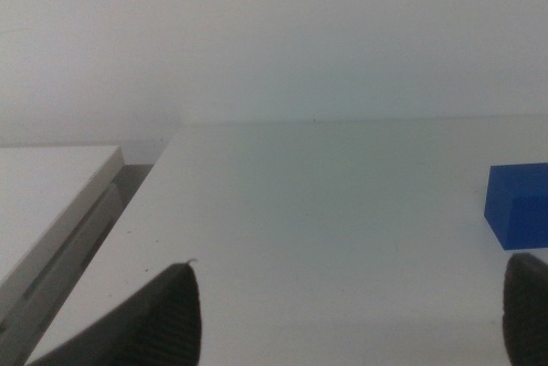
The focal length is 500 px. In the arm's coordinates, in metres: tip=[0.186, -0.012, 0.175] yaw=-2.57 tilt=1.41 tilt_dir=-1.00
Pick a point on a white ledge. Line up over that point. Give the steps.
White ledge: at (48, 211)
Going straight down, the gripper lands: below the picture
Gap right in the picture ≈ -0.268 m
Gap up in the picture ≈ 0.297 m
Picture right, in the arm's axes = (cos(yaw), sin(yaw)) = (cos(-2.57), sin(-2.57)) = (-0.841, -0.541)
Picture up, in the arm's axes = (-sin(yaw), cos(yaw)) = (0.541, -0.841)
Move = gap right × picture right + gap up × picture up = -0.268 × (-0.841, -0.541) + 0.297 × (0.541, -0.841) = (0.386, -0.105) m
New position = tip + move = (0.186, -0.012) + (0.386, -0.105) = (0.572, -0.117) m
Distance to move = √(0.386² + (-0.105)²) = 0.400 m
Lined up before moving (within 0.02 m)? 0.400 ≥ 0.02, so no
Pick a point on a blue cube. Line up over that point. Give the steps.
Blue cube: at (530, 205)
Going straight down, the gripper lands: below the picture
Gap right in the picture ≈ 0.147 m
Gap up in the picture ≈ 0.227 m
Picture right, in the arm's axes = (cos(yaw), sin(yaw)) = (cos(-2.57), sin(-2.57)) = (-0.841, -0.541)
Picture up, in the arm's axes = (-sin(yaw), cos(yaw)) = (0.541, -0.841)
Move = gap right × picture right + gap up × picture up = 0.147 × (-0.841, -0.541) + 0.227 × (0.541, -0.841) = (-0.001, -0.270) m
New position = tip + move = (0.186, -0.012) + (-0.001, -0.270) = (0.185, -0.282) m
Distance to move = √((-0.001)² + (-0.270)²) = 0.270 m
Lined up before moving (within 0.02 m)? 0.270 ≥ 0.02, so no
